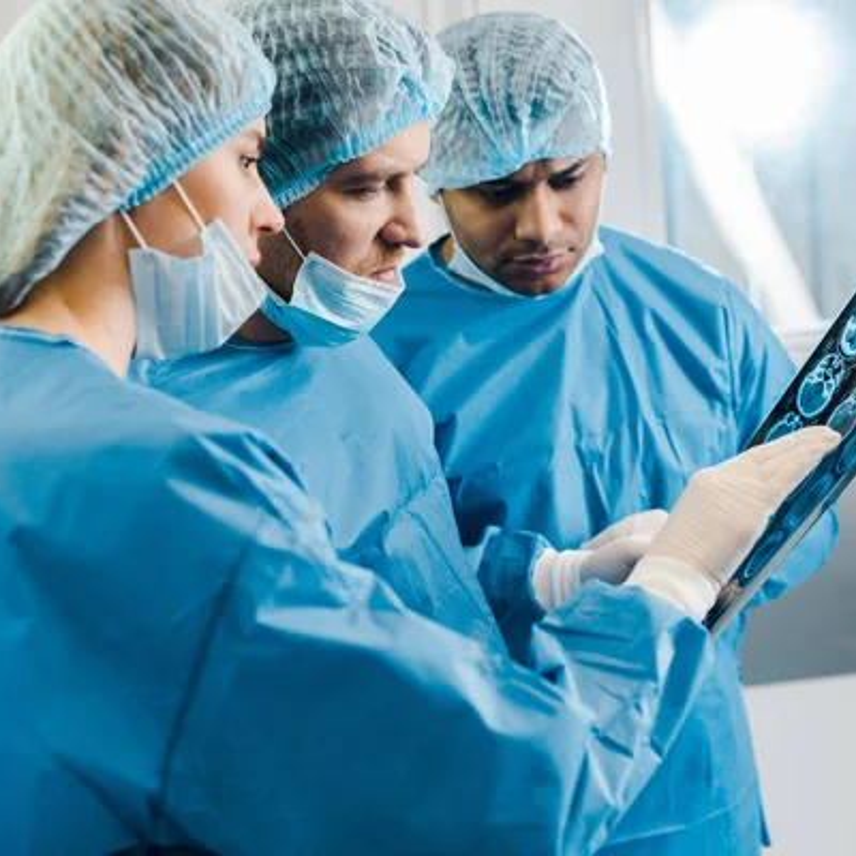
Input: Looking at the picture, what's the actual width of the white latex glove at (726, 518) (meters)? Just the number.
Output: 0.08
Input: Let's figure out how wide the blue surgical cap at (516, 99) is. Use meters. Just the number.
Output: 0.25
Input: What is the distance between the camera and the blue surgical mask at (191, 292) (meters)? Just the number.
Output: 1.95
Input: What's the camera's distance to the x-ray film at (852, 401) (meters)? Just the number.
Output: 2.24
